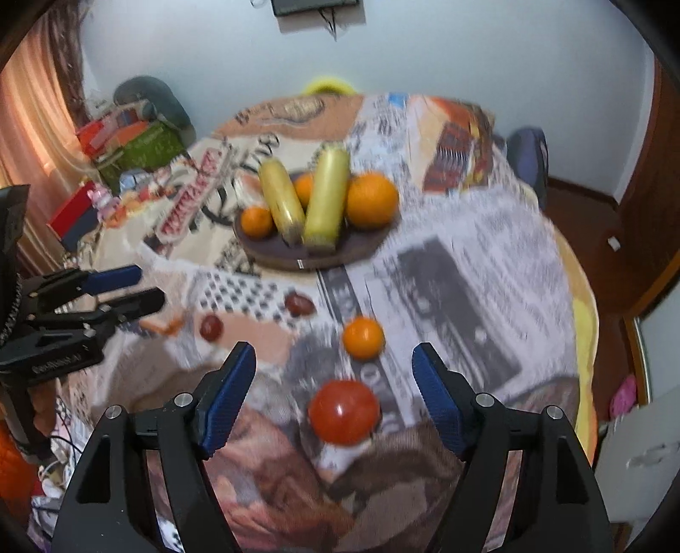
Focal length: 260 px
Width-wise, the small loose orange comes in at 3.3 centimetres.
Along the camera's viewing axis, the small loose orange is 19.7 centimetres out.
The distance from the small loose orange at pixel column 364, row 338 to the red tomato at pixel column 343, row 411 is 6.3 centimetres.
